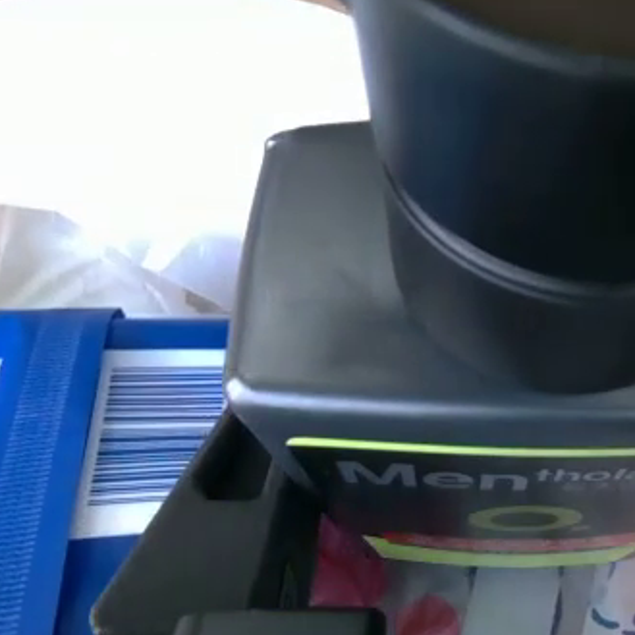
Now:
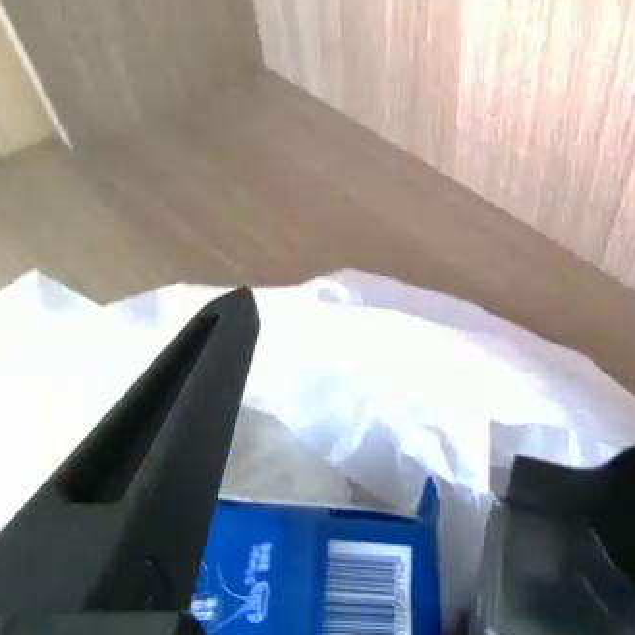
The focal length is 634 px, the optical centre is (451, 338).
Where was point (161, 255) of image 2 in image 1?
out of view
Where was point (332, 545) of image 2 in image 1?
[117, 356]
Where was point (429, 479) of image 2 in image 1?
hidden
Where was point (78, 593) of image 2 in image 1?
on the gripper
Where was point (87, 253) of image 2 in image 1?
out of view
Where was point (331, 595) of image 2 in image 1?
[117, 428]
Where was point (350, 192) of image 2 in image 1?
out of view
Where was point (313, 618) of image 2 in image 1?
[68, 462]
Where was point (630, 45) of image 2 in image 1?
out of view
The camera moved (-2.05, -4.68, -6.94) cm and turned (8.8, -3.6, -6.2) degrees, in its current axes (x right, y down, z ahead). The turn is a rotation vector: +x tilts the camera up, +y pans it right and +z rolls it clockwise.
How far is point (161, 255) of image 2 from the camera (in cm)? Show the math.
Match in image 1: out of view, so can't triangulate
Estimated depth ≈ 33.6 cm
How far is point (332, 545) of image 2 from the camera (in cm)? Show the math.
Match in image 1: (117, 356)
Lens distortion: small
Corrected for the turn = (117, 356) rotated by (-8.8, 3.6, 6.2) degrees = (158, 419)
Disparity in x = 158 - 332 = -174 px
Pixels from centre = 158 - 451 = -293 px
Depth = (focal length × move right - pixels from centre × move ahead) / disparity = (634 × (-2.05) - (-293) × (-6.94)) / (-174) = (-1299.7 - 2033.42) / (-174) = -3333.12 / (-174) = 19.2 cm
